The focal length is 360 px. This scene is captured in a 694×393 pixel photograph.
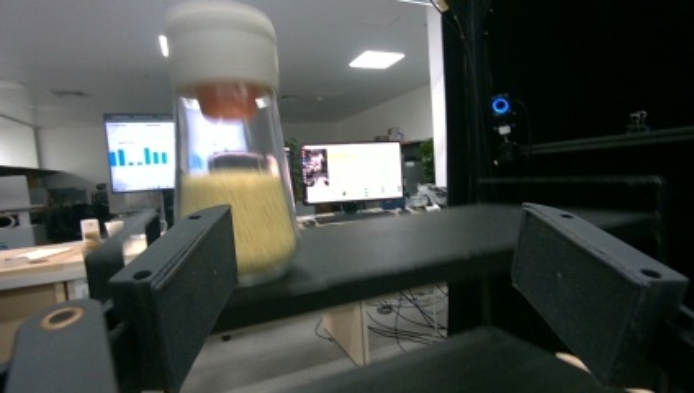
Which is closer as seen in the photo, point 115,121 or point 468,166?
point 468,166

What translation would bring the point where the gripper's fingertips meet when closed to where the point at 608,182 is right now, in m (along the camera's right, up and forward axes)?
(0.754, 0.050, 0.916)

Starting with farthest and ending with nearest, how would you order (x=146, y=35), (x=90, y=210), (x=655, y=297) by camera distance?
(x=90, y=210) → (x=146, y=35) → (x=655, y=297)

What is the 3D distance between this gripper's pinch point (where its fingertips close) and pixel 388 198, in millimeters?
1856

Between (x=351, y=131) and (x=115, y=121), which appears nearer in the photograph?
(x=115, y=121)

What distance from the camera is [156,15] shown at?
315.4cm

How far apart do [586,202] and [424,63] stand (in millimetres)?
3904

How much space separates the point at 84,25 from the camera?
10.411 feet

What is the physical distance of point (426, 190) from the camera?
2008mm

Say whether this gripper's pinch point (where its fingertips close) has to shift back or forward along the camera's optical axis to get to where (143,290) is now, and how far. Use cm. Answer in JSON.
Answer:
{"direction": "back", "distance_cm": 5.1}

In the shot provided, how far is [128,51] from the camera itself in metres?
3.684

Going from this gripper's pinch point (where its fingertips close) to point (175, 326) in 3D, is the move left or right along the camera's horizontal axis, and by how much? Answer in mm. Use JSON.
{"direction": "left", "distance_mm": 43}

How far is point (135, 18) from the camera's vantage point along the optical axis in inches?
124.20

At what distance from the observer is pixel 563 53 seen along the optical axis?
3.605 feet

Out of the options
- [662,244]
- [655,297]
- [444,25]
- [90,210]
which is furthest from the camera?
[90,210]

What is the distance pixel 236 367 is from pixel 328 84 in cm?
401.8

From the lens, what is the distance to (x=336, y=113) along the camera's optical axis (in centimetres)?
616.8

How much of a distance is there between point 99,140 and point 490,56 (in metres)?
5.734

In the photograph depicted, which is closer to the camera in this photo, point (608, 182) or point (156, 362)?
point (156, 362)

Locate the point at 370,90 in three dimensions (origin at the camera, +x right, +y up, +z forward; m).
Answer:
(0.364, 1.588, 5.320)

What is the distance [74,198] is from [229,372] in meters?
4.746

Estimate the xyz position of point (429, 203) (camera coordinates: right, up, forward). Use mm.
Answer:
(443, -36, 1896)

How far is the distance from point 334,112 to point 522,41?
16.364ft

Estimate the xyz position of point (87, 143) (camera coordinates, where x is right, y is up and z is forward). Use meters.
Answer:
(-3.780, 0.786, 5.152)

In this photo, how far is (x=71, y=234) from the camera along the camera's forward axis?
4.640m

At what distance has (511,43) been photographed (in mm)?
1238

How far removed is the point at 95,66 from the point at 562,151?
4.629 m
